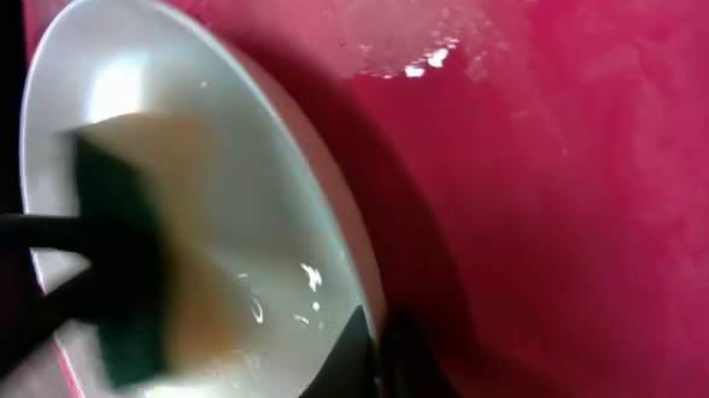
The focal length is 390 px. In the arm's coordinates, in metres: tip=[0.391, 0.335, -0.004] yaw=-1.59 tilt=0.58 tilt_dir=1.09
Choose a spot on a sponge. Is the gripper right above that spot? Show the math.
Sponge: at (140, 151)
Going straight down, the gripper lands at: (388, 316)
Error right in the image ≈ -0.103 m
Error up in the image ≈ 0.035 m
Image right, in the arm's axes = (cos(yaw), sin(yaw)) = (cos(-1.59), sin(-1.59)) = (-0.019, -1.000)
Image up, in the arm's axes = (-sin(yaw), cos(yaw)) = (1.000, -0.019)
Move = error right * image right + error up * image up = -0.103 * (-0.019, -1.000) + 0.035 * (1.000, -0.019) = (0.037, 0.102) m
Target = tip + move = (0.391, 0.335) + (0.037, 0.102) = (0.428, 0.437) m
Distance to move = sqrt(0.037^2 + 0.102^2) = 0.109 m
Lined up (within 0.02 m)? 0.109 >= 0.02, so no
